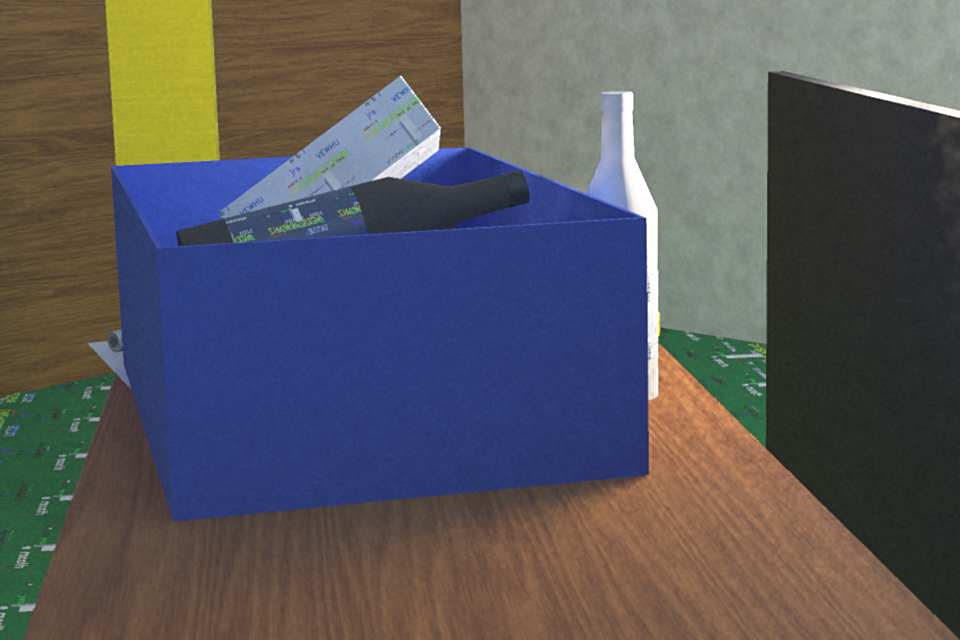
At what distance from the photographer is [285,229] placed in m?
1.544

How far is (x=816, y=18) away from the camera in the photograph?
4.753 m

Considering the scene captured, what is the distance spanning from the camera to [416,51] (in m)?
5.523

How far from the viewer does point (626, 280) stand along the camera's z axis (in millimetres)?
1536

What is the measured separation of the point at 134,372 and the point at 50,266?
2.951 metres

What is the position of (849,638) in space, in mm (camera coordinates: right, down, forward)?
(238, 205, 1198)

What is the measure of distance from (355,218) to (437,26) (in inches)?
161.23

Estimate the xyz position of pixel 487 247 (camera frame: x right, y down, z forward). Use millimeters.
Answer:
(6, -59, 1501)

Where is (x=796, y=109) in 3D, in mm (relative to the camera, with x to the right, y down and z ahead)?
(360, -239, 2111)

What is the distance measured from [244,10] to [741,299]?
1564mm

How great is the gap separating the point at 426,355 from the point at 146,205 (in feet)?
2.046

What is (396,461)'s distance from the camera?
4.973 feet

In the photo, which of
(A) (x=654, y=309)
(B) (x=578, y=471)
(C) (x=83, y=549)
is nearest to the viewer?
(C) (x=83, y=549)

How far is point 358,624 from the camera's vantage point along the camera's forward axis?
1245 mm

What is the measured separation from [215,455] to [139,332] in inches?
11.40

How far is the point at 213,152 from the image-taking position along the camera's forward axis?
3150 mm

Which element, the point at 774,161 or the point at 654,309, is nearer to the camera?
the point at 654,309

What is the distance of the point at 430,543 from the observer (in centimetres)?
141.1

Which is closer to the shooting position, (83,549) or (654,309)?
(83,549)

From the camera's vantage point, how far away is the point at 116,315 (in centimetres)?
486.8

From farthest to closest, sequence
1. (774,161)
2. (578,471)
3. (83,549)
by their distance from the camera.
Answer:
(774,161)
(578,471)
(83,549)

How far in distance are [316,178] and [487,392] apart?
304 mm

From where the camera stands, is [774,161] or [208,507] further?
[774,161]
